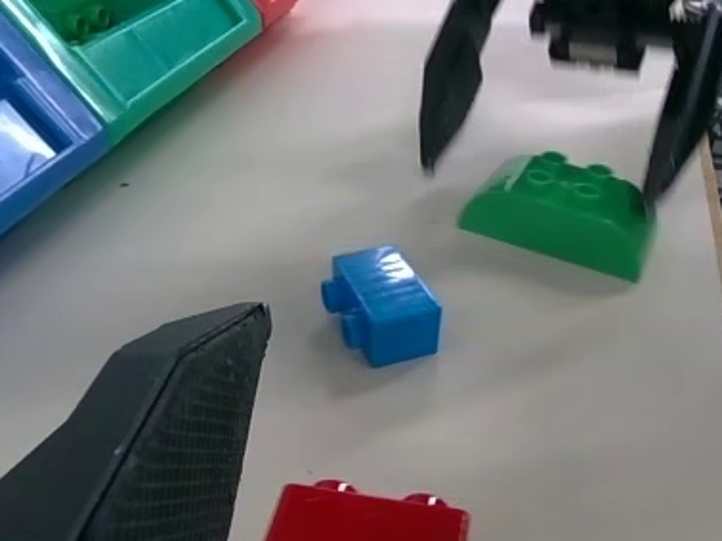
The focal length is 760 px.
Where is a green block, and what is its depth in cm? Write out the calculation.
Position in the image: (581, 216)
Edge pixels: (490, 184), (650, 234)
Size in pixels = √((650 - 490)² + (234 - 184)²) = 168 px
Real size ≈ 5.4 cm
Distance from the camera = focal length · real size / size in pixels = 760 · 5.4 / 168 = 24.4 cm
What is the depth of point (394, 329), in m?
0.19
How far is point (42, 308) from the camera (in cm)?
20.0
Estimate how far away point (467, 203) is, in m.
0.27
